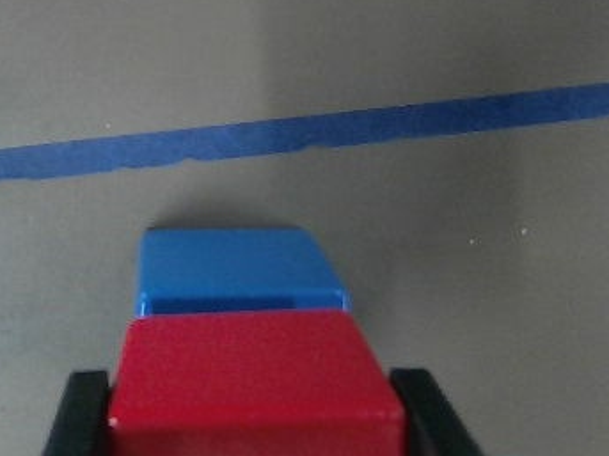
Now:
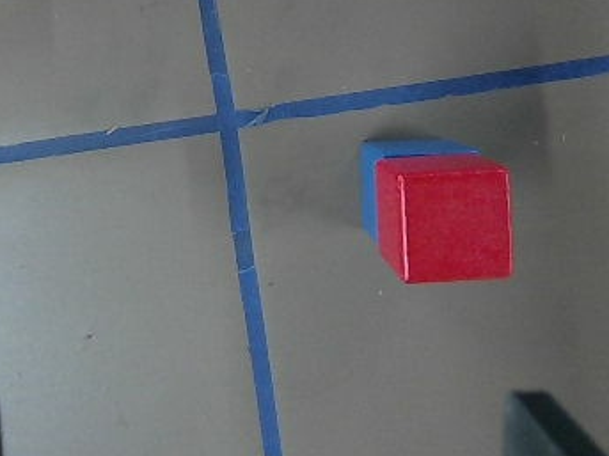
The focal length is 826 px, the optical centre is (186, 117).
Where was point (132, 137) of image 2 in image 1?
out of view
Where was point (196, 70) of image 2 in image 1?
out of view
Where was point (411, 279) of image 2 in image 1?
out of view
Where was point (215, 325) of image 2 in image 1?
out of view
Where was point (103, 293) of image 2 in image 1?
out of view
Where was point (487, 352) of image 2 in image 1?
out of view
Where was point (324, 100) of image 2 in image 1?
[70, 147]
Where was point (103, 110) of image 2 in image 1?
out of view
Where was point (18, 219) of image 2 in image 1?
out of view
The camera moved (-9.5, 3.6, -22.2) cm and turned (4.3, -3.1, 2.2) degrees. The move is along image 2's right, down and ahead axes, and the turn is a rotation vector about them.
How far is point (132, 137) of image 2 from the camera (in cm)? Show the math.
In image 1: out of view, so can't triangulate
Depth ≈ 45.6 cm
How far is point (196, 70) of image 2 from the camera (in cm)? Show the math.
In image 1: out of view, so can't triangulate
Depth ≈ 45.3 cm
